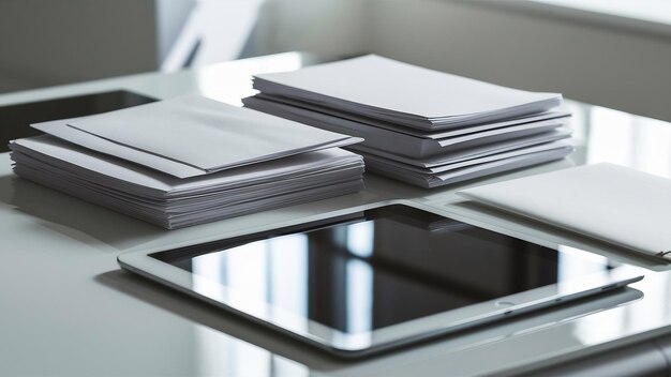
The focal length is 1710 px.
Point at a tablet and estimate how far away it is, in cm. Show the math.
Location: (379, 276)
Opposite edges: (118, 259), (641, 276)
Apparent size = √((641 - 118)² + (276 - 259)²) = 523 px
Physical size ≈ 30.1 cm
Distance from the camera = focal length · physical size / apparent size = 1710 · 30.1 / 523 = 98.4 cm
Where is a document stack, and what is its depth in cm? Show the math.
Location: (190, 160)
Opposite edges: (13, 156), (360, 166)
Apparent size = √((360 - 13)² + (166 - 156)²) = 347 px
Physical size ≈ 23.4 cm
Distance from the camera = focal length · physical size / apparent size = 1710 · 23.4 / 347 = 115.3 cm
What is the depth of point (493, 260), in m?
1.008
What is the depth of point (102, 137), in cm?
118.1
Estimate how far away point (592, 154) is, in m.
1.309
